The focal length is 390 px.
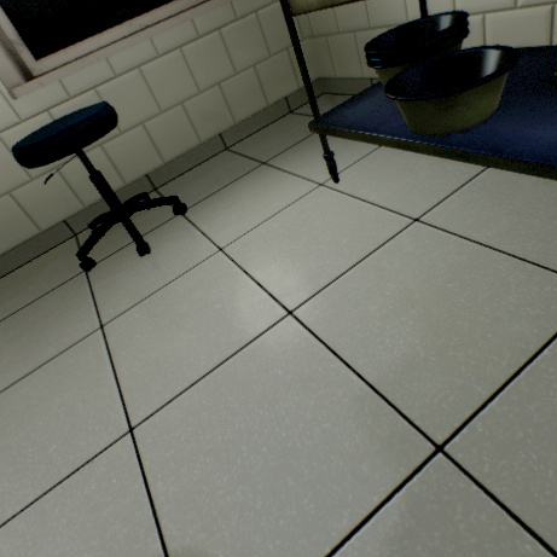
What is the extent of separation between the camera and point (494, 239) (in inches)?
41.0

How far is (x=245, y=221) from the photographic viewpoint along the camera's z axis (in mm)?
1574

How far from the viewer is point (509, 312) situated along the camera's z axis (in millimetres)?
872

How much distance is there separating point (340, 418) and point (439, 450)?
191 mm

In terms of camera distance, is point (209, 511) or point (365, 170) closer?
point (209, 511)

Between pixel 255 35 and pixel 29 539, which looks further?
pixel 255 35

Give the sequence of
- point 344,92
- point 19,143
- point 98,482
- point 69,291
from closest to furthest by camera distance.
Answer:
point 98,482 → point 19,143 → point 69,291 → point 344,92

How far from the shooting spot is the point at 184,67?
6.64 ft

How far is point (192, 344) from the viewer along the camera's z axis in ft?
3.73

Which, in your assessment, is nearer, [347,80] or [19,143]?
[19,143]

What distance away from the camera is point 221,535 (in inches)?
29.1

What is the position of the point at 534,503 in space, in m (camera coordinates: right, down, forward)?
(0.39, 0.34, 0.62)

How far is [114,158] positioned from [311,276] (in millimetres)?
1469

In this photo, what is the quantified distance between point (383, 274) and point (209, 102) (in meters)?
1.65

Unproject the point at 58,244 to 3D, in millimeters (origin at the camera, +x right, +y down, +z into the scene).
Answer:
(-1201, -191, 2074)

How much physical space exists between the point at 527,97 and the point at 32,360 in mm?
1730

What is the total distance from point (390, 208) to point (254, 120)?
54.5 inches

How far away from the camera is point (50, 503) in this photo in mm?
910

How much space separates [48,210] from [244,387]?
5.43 ft

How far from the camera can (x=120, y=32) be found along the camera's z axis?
6.22ft

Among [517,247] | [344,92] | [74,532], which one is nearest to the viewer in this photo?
[74,532]

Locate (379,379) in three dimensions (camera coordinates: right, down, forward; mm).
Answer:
(218, 215, 857)

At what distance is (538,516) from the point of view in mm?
611
